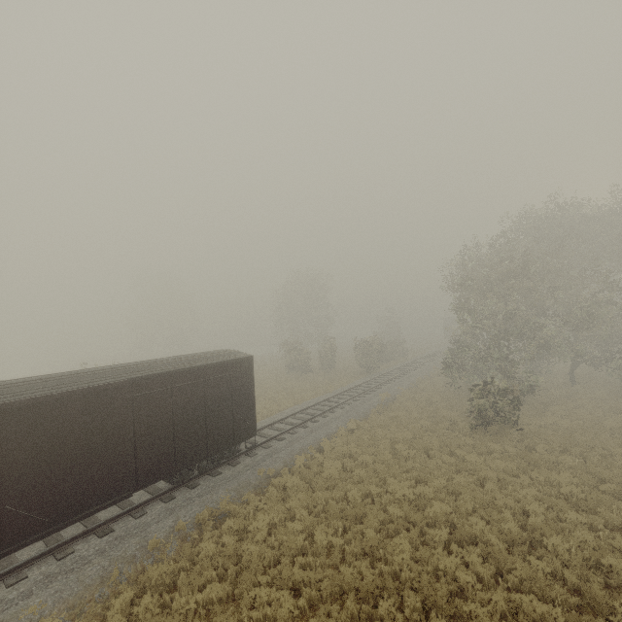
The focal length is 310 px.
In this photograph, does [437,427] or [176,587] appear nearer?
[176,587]

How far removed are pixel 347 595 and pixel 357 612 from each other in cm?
96

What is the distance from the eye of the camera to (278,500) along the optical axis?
1220 cm

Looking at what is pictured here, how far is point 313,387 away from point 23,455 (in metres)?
23.6

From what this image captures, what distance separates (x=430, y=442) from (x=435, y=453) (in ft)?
4.57

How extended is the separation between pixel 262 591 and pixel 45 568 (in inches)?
240

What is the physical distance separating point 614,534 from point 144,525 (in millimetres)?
14636

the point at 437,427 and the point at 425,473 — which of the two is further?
the point at 437,427

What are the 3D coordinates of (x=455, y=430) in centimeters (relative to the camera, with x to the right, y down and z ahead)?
(827, 682, 1781)

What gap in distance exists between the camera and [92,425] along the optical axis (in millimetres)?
9102

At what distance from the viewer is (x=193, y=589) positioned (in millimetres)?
8016

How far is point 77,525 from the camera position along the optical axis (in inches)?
403

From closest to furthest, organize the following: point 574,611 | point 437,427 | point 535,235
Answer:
point 574,611
point 437,427
point 535,235

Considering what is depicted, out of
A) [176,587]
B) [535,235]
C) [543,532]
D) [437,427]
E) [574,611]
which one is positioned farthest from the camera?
[535,235]

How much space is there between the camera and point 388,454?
14.4 meters

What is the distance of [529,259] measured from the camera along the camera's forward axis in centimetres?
2006

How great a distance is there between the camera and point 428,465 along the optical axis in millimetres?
13797

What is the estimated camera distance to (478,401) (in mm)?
16781

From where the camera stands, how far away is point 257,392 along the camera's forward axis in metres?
28.0

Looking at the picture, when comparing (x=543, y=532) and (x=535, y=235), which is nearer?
(x=543, y=532)

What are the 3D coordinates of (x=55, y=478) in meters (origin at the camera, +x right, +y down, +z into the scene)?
(-6.83, 4.49, 8.33)

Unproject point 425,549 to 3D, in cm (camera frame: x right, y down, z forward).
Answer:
(317, 662, 863)

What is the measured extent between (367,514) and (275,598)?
4045 millimetres
